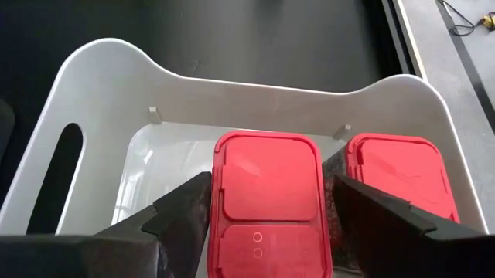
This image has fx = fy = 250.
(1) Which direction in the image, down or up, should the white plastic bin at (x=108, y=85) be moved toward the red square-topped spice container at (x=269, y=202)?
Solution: down
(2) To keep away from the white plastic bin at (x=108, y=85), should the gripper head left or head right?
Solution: right
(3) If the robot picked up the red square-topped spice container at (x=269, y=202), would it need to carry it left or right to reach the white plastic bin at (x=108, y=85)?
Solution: left
